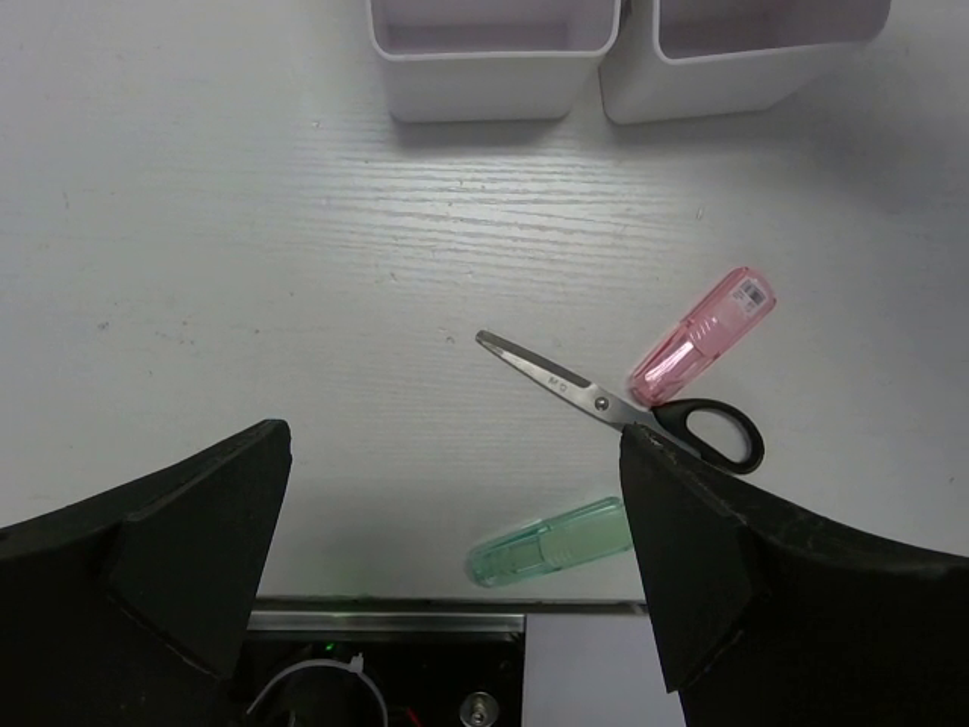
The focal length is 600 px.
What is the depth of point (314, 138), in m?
0.292
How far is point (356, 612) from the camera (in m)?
0.303
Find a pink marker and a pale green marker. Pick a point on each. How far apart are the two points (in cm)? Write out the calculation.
Pink marker: pixel (703, 336), depth ≈ 29.4 cm
Pale green marker: pixel (550, 541), depth ≈ 29.6 cm
Offset in the image plane ≈ 12.7 cm
Depth offset = 29.6 − 29.4 = 0.2 cm
Distance = √(offset in the image plane² + depth offset²) = √(12.7² + 0.2²) = 12.7 cm
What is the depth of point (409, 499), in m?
0.303
